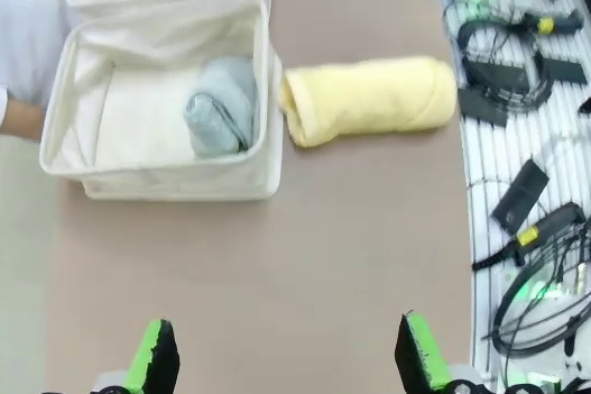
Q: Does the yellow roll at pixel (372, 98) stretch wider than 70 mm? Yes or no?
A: Yes
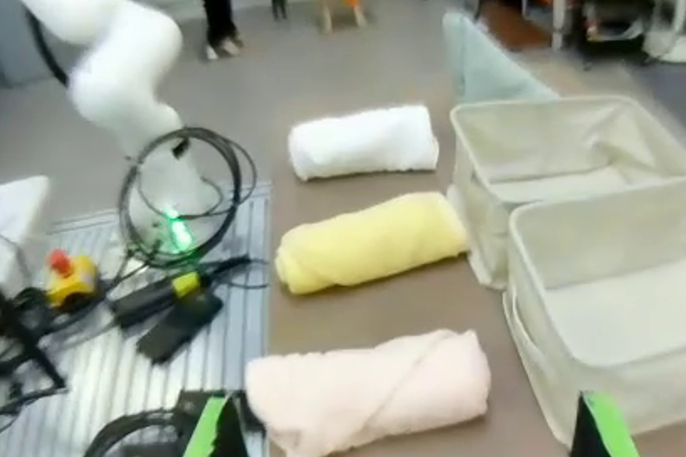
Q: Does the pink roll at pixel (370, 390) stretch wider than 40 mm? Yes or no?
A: Yes
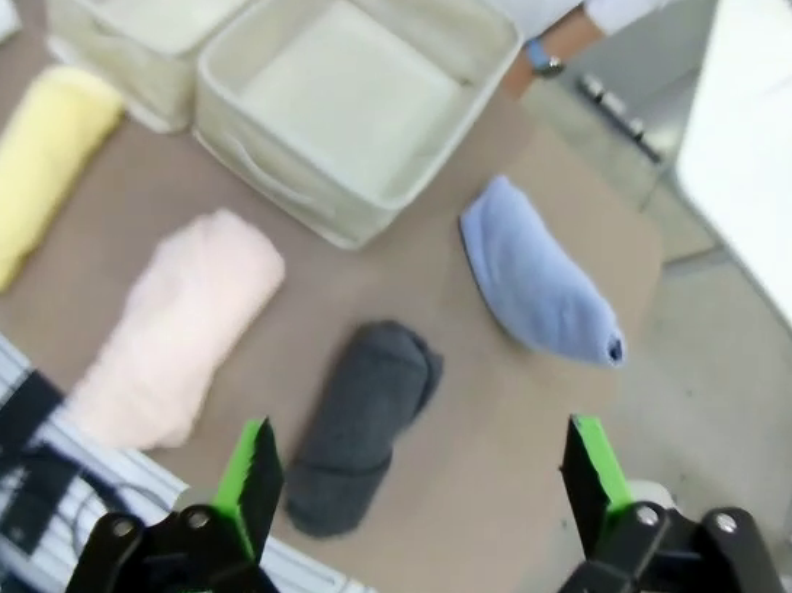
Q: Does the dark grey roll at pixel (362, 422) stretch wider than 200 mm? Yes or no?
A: No
